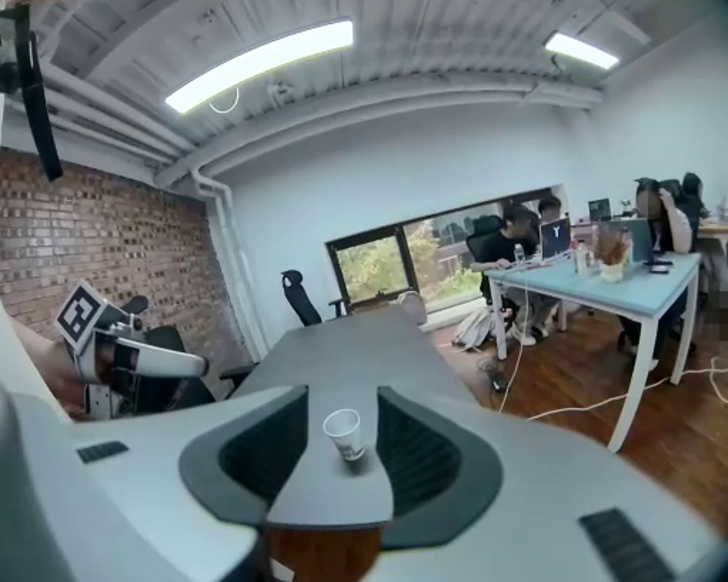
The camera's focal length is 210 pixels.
**Question:** Where along the depth axis is the point at <157, 196>, counting from the camera, in meters?
**Answer:** 1.35

**Question:** Where along the depth axis is the point at <227, 281>, counting from the camera, in meters?
**Answer:** 2.27

**Question:** Where along the depth axis is the point at <366, 227>, counting from the camera, in meters?
**Answer:** 2.30

**Question:** Where along the depth axis is the point at <213, 208>, counting from the camera, in meters?
**Answer:** 2.09

**Question:** Where along the depth axis is the point at <383, 271>, counting from the camera, in meters?
**Answer:** 2.60

**Question:** Where along the depth axis is the point at <474, 343>, counting from the camera, in meters?
**Answer:** 1.92

**Question:** What's the camera depth reading for the point at <307, 203>, in meters?
**Answer:** 2.18

